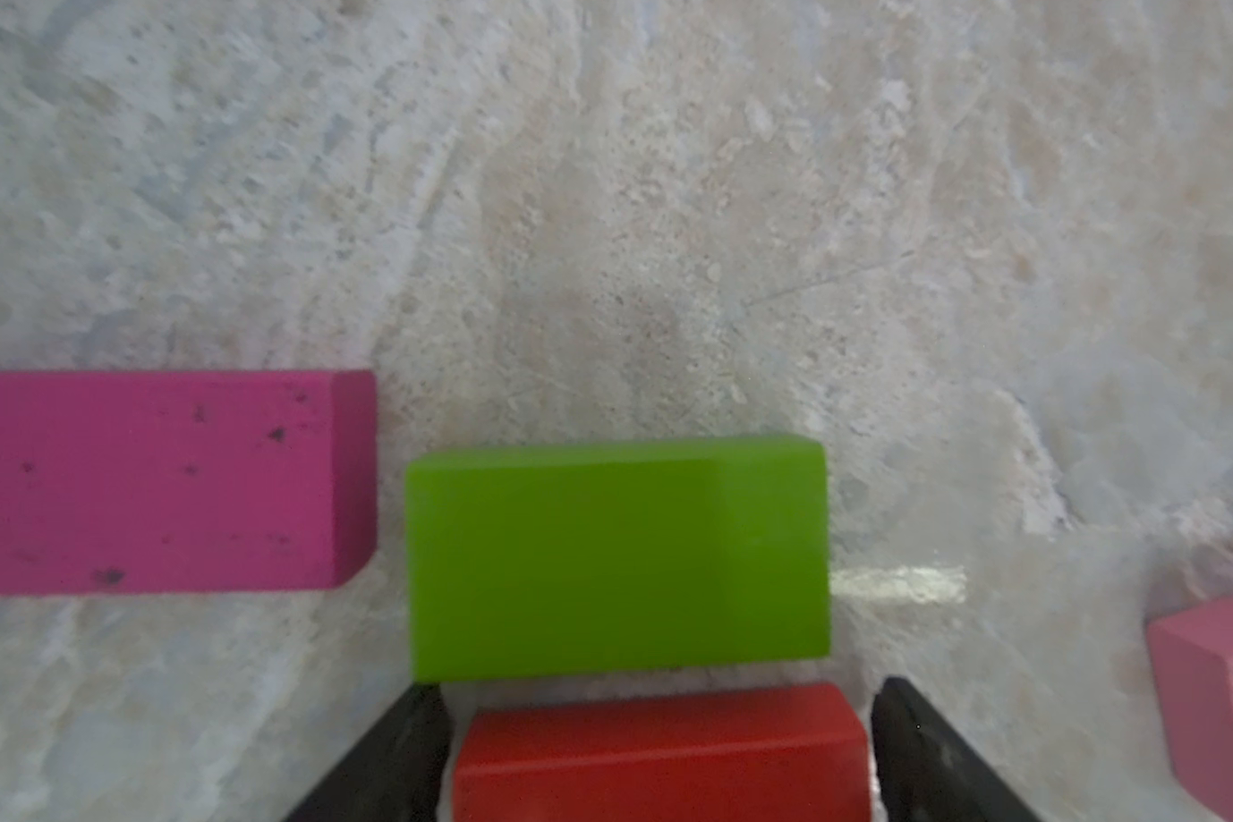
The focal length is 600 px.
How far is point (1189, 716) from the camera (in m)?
0.10
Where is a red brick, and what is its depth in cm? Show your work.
Location: (659, 786)
Edge pixels: (454, 785), (868, 785)
Size in the image = 868 - 454 = 414 px
Physical size: about 5.9 cm
Depth = focal length * physical size / size in the image = 600 * 5.9 / 414 = 8.6 cm
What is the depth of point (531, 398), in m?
0.10
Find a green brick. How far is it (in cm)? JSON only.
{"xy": [616, 558], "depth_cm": 8.5}
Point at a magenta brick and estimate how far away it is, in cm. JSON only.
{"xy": [106, 484], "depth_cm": 8.1}
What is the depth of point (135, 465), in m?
0.08
